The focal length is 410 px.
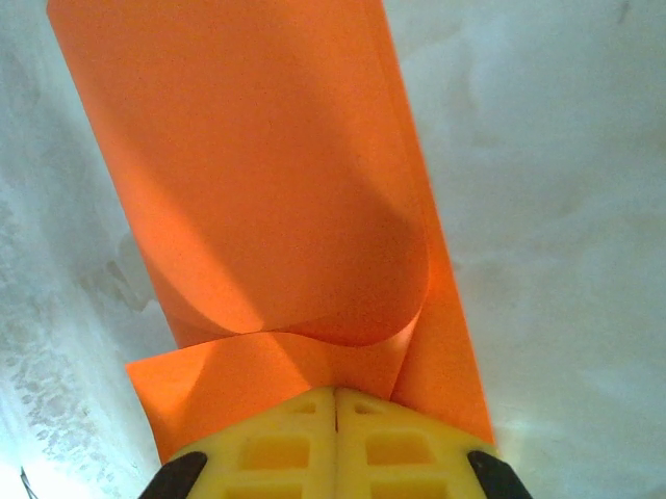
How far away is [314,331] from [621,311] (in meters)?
0.057

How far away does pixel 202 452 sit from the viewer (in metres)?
0.064

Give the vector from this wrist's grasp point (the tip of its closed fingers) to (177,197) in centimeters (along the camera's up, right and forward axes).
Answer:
(5.0, -4.2, 1.5)

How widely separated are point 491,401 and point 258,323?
2.25 inches

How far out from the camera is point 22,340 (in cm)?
29.3

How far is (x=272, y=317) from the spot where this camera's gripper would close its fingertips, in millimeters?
26

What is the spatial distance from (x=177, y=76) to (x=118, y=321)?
0.366 ft

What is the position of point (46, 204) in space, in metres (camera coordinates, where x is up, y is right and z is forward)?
(0.022, -0.126, 0.177)

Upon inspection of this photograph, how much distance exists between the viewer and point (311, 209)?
0.264ft

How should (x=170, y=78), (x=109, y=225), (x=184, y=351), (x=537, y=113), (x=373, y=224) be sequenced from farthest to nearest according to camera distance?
(x=109, y=225) > (x=184, y=351) > (x=170, y=78) > (x=373, y=224) > (x=537, y=113)

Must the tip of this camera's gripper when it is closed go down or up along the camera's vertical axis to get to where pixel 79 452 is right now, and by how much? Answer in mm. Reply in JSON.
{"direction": "down", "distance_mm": 106}

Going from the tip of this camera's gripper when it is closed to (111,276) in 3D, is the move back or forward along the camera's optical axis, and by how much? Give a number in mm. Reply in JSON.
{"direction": "forward", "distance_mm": 62}

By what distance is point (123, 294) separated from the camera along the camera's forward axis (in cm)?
15.3

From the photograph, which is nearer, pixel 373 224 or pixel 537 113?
pixel 537 113

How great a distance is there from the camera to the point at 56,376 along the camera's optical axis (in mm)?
261

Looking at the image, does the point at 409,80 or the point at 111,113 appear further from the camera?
the point at 111,113

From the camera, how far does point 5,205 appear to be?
21.7cm

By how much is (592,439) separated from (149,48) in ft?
0.388

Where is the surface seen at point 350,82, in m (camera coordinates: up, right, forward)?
(0.028, 0.003, 0.068)

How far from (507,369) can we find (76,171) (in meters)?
0.153

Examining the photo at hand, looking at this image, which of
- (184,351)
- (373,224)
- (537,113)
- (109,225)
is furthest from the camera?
(109,225)

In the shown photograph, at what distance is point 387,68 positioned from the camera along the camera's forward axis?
63 millimetres

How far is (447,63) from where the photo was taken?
0.057 meters

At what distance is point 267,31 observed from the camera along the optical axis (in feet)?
0.244

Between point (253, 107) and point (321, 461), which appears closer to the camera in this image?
point (321, 461)

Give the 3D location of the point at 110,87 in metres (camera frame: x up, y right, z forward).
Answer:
(0.046, -0.062, 0.113)

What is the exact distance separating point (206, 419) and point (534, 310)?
9.8 cm
